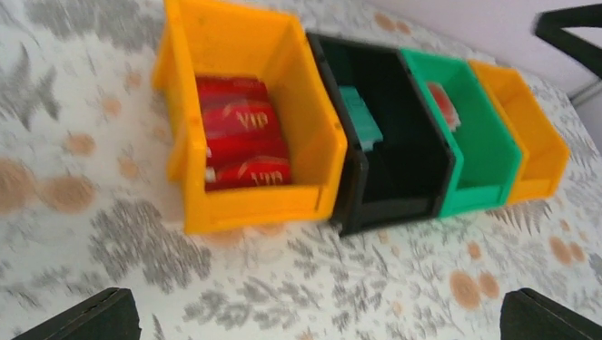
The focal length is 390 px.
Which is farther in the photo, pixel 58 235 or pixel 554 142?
pixel 554 142

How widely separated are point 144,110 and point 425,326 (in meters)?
0.309

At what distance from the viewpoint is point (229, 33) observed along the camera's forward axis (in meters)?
0.338

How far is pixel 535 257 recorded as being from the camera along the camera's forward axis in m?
0.479

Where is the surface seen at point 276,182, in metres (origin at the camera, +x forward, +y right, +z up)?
(0.340, -0.021, -0.011)

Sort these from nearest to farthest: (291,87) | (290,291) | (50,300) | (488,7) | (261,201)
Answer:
(50,300)
(261,201)
(290,291)
(291,87)
(488,7)

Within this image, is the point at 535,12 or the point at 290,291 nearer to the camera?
the point at 290,291

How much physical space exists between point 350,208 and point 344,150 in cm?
4.7

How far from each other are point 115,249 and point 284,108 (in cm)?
18.3

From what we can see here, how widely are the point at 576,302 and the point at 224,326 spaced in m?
0.445

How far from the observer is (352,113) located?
419mm

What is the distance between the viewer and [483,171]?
457mm

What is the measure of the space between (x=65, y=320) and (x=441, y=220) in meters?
0.411

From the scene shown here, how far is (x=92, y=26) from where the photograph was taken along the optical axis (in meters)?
0.345

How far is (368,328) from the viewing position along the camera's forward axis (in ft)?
1.058

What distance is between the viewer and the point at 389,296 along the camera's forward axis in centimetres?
34.9

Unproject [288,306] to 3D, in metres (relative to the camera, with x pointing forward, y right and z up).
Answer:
(0.301, -0.010, -0.104)

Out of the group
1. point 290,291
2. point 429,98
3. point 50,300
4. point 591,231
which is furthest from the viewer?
point 591,231

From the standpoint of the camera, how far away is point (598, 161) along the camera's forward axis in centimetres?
72.5

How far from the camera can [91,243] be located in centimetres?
26.0

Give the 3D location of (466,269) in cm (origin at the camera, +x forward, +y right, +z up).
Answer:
(41.1, 17.6, -10.6)

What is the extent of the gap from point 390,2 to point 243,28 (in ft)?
1.174
